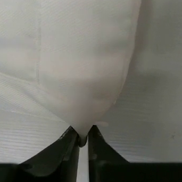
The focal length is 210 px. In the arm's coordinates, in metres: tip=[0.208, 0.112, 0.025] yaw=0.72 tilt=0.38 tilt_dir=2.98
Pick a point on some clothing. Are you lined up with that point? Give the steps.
Clothing: pixel (54, 45)
Where the gripper would land: (83, 130)
Offset right in the picture ≈ -0.021 m
Offset up in the picture ≈ 0.057 m
Picture right, in the arm's axes = (cos(yaw), sin(yaw)) = (cos(0.72), sin(0.72)) = (0.752, 0.659)
Picture up, in the arm's axes = (-sin(yaw), cos(yaw)) = (-0.659, 0.752)
Move = offset right * picture right + offset up * picture up = -0.021 * (0.752, 0.659) + 0.057 * (-0.659, 0.752) = (-0.053, 0.029) m
New position = tip + move = (0.208, 0.112) + (-0.053, 0.029) = (0.155, 0.141) m
Length of the move = sqrt((-0.053)^2 + 0.029^2) = 0.060 m
Lined up (within 0.02 m)? 0.060 >= 0.02, so no
